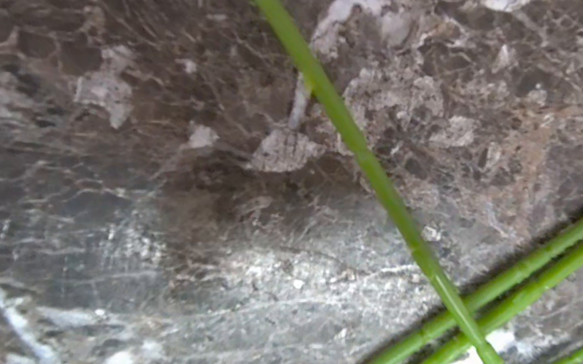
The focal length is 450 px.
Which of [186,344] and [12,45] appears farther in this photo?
[186,344]

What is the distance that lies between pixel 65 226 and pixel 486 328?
0.130 metres

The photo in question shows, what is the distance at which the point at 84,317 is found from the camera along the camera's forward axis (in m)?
0.141

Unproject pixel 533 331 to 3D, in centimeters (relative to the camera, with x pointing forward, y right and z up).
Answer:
(15.2, 8.9, -5.2)

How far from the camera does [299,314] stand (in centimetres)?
14.4

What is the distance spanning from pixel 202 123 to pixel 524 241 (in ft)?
0.357

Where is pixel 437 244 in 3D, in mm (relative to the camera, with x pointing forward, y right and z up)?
(140, 48, -19)

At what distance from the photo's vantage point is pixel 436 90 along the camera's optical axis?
126 millimetres

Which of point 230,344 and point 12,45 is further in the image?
point 230,344

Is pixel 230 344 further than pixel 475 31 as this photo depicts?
Yes

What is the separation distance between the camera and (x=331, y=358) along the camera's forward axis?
0.150 m

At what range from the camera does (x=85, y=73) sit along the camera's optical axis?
0.123 m

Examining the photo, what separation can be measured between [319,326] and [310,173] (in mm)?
48

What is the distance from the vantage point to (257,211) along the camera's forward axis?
0.441 feet

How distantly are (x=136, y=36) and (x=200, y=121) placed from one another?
2.4 cm

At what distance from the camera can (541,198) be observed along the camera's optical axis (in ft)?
0.452

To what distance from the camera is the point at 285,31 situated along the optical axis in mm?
107

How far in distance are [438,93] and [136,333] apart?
110mm

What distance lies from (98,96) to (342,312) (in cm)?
9.0

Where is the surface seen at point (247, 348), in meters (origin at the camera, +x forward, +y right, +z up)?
(0.147, -0.012, -0.049)

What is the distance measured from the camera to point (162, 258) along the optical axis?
137 mm
